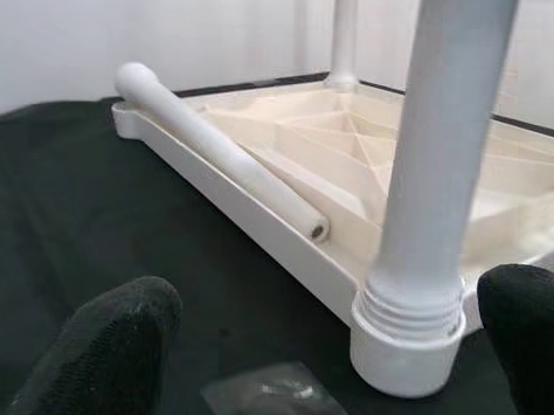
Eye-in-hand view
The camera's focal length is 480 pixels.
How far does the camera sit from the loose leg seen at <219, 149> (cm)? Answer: 36.1 cm
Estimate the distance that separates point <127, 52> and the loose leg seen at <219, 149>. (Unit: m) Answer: 0.411 m
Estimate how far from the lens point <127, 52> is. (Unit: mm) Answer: 692 mm
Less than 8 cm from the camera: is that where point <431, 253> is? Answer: nope
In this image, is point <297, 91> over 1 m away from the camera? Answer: nope
